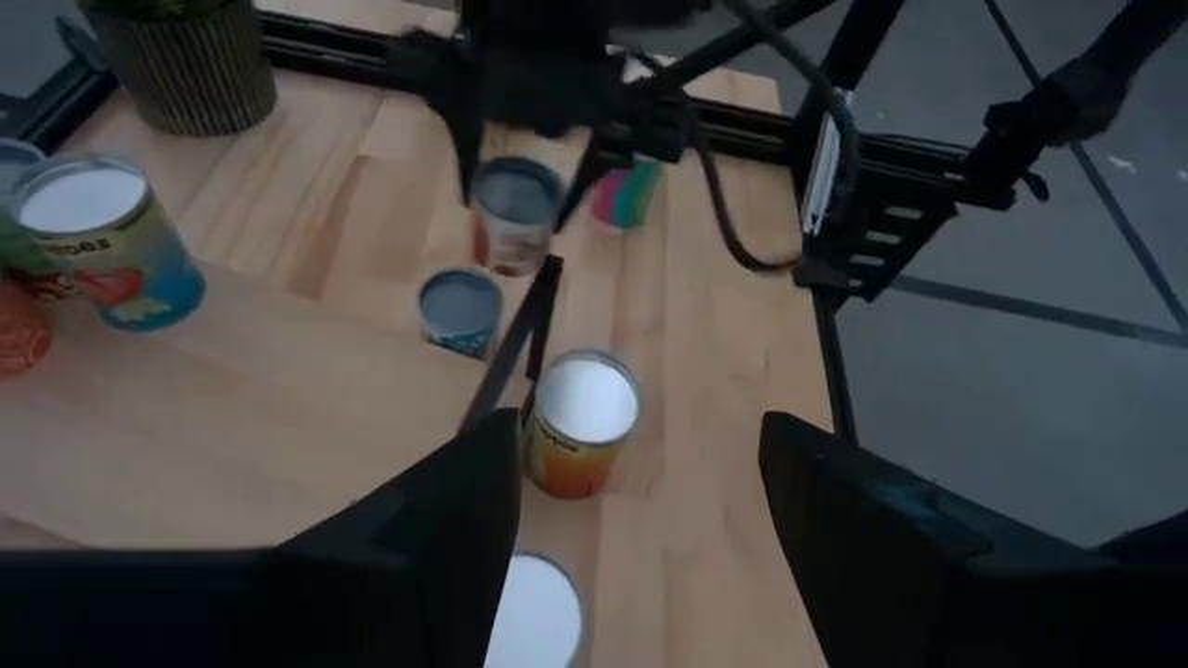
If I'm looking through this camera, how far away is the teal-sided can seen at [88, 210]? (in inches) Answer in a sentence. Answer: The teal-sided can seen at [88, 210] sits 13 in from the camera.
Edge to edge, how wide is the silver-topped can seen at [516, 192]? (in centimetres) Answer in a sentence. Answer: The silver-topped can seen at [516, 192] is approximately 5 cm in width.
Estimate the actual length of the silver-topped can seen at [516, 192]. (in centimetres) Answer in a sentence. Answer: The estimated length of the silver-topped can seen at [516, 192] is 8 cm.
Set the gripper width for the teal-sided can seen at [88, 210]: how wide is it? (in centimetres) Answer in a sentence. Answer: To grasp the teal-sided can seen at [88, 210], the gripper must open about 7 cm.
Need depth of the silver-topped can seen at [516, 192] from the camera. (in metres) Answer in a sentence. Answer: The range from the camera to the silver-topped can seen at [516, 192] is 0.40 m.
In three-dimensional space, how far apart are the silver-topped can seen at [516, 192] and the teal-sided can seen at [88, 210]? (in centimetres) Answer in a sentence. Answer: The silver-topped can seen at [516, 192] and the teal-sided can seen at [88, 210] are 25 cm apart.
